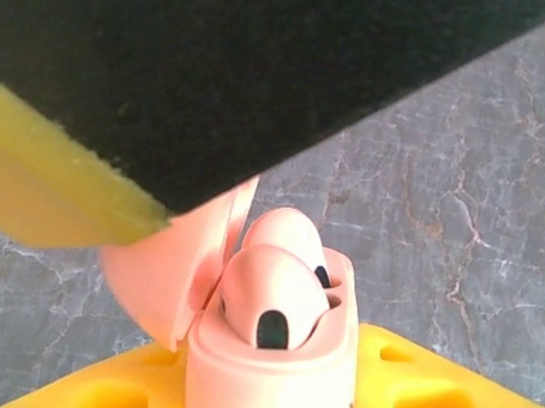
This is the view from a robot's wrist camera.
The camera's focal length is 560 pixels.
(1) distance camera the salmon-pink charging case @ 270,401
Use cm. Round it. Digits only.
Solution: 6
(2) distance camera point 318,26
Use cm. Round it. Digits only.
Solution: 4
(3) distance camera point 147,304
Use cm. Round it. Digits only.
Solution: 7
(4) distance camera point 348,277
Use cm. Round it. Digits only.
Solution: 8
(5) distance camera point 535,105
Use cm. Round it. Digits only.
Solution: 44
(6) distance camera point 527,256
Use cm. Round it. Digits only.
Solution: 36
